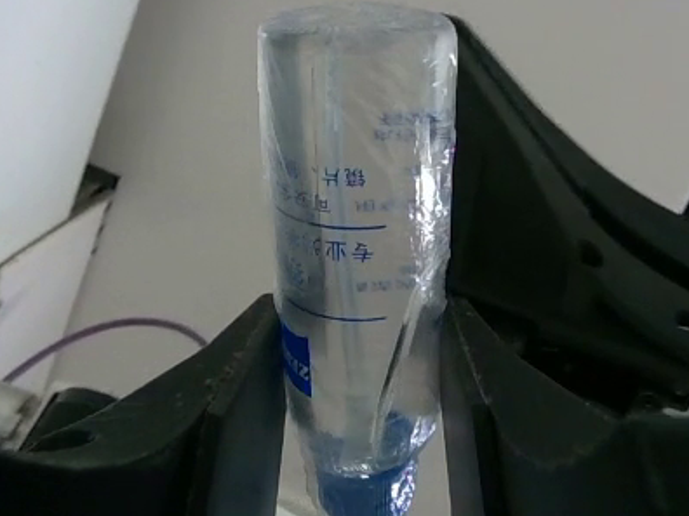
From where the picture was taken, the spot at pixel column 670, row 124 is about 64.4 centimetres away.
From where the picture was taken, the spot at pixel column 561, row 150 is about 20.6 centimetres away.
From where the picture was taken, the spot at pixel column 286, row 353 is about 13.4 centimetres away.
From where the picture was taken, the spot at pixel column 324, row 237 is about 11.6 centimetres away.
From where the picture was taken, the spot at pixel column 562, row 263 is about 20.1 centimetres away.
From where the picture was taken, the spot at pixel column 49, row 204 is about 59.9 centimetres away.
